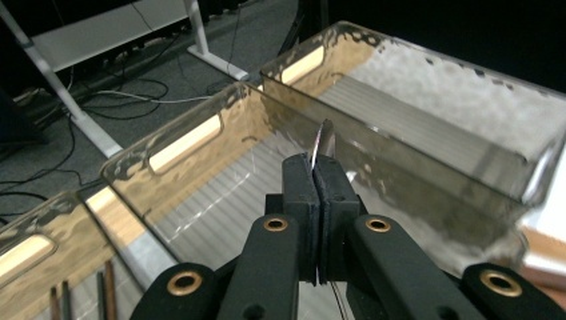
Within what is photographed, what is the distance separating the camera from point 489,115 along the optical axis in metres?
0.317

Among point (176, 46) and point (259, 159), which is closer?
point (259, 159)

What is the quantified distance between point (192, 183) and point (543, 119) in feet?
1.178

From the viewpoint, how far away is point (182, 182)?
29.5 centimetres

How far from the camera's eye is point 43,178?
1171mm

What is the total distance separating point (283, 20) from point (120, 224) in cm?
209.9

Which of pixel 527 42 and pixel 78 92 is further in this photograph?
pixel 78 92

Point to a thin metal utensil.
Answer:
(325,142)

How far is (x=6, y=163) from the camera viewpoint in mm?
1228

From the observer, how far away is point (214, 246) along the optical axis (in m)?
0.259

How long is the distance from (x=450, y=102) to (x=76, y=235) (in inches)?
15.71

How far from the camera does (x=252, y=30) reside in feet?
6.512

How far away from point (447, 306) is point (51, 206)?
9.75 inches

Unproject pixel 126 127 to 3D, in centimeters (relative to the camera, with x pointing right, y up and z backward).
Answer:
(-74.0, 15.4, -136.0)

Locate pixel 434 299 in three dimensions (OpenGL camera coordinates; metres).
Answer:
(0.026, -0.024, -0.049)

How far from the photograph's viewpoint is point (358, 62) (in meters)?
0.392

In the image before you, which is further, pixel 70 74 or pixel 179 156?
pixel 70 74

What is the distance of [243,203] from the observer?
0.286 metres
